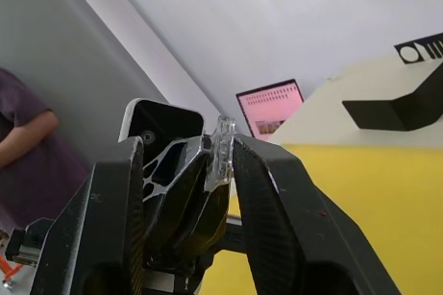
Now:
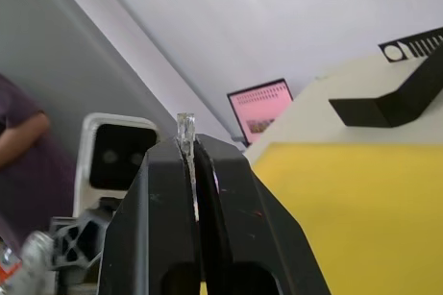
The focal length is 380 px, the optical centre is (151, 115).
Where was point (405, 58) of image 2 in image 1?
[421, 59]
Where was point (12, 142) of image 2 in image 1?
[20, 140]
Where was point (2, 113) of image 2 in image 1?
[10, 111]
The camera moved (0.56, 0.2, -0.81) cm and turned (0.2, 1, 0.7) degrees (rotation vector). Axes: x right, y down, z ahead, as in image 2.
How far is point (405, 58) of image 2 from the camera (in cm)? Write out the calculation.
Same point in image 1: (421, 59)
Lens distortion: too large to triangulate
Estimated depth ≈ 71.0 cm
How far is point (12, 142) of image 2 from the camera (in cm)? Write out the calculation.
Same point in image 1: (20, 140)
Lens distortion: small
With the camera's turn undone = (20, 140) rotated by (-0.2, -1, -0.7) degrees = (13, 143)
Parallax in x = 13 - 12 = 1 px, too small to triangulate
Estimated depth ≈ 115.8 cm
